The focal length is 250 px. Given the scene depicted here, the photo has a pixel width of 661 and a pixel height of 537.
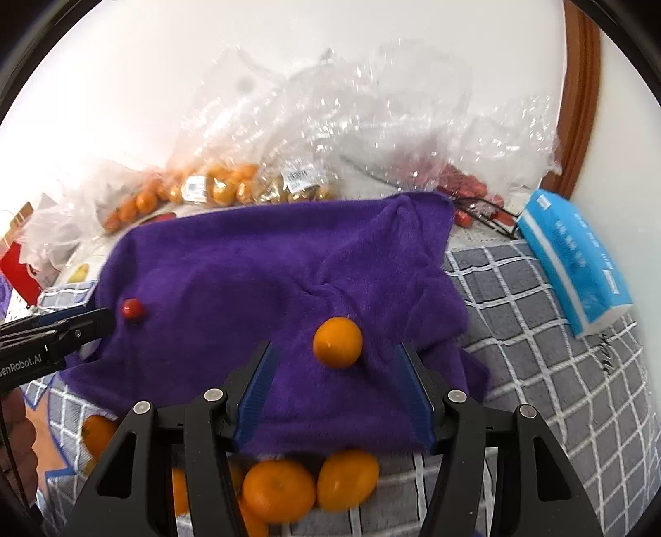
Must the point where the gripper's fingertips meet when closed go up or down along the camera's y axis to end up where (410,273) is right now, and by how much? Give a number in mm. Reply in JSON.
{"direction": "up", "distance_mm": 43}

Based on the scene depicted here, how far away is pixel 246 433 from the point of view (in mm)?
66

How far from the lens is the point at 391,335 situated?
0.581 ft

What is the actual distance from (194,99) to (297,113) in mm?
151

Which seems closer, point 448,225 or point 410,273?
point 410,273

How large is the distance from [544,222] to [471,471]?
0.861ft

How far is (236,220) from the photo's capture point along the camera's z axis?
0.25 meters

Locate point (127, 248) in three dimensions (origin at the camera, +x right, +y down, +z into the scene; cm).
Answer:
(-24.9, -4.0, 22.9)

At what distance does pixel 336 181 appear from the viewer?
0.28 m

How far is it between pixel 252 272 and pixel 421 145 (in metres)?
0.21

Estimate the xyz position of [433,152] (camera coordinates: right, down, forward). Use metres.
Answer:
(0.104, -0.137, 0.231)

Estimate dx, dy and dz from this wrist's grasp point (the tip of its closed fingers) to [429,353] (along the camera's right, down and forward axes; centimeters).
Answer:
(5.8, 0.9, 1.8)

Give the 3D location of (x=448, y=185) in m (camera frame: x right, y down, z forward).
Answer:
(0.135, -0.115, 0.268)

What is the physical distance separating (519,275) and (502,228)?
79 millimetres

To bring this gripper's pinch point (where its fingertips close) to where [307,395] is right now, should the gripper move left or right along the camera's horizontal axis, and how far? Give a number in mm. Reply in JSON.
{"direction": "left", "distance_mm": 19}

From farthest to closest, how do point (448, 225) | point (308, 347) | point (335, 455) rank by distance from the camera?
point (448, 225) > point (308, 347) > point (335, 455)

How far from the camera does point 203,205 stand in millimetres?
309

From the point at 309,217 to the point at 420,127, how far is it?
145mm

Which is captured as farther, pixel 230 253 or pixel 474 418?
pixel 230 253

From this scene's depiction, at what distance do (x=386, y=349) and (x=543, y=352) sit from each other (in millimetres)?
136

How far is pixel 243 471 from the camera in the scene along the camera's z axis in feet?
0.36

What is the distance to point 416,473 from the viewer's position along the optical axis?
11.6 cm

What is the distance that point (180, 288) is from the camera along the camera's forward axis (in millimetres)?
215

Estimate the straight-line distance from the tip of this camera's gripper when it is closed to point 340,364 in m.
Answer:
0.03

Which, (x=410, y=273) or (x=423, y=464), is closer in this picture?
(x=423, y=464)

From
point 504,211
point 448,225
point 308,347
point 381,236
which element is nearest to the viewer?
point 308,347

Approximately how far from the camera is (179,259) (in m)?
0.24
